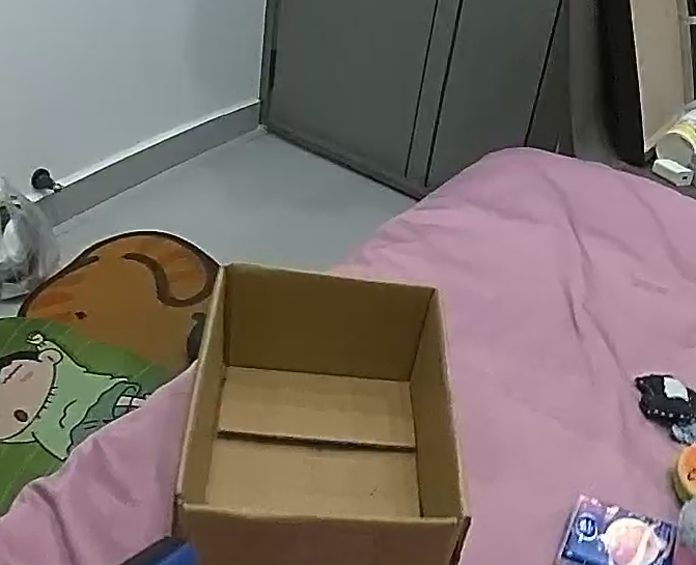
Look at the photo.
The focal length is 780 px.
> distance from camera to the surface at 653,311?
Approx. 26.7 inches
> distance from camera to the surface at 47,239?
Approx. 53.7 inches
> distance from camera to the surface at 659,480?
Approx. 20.3 inches
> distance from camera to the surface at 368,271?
Approx. 27.5 inches
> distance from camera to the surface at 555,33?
Approx. 54.3 inches
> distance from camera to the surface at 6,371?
Approx. 46.3 inches
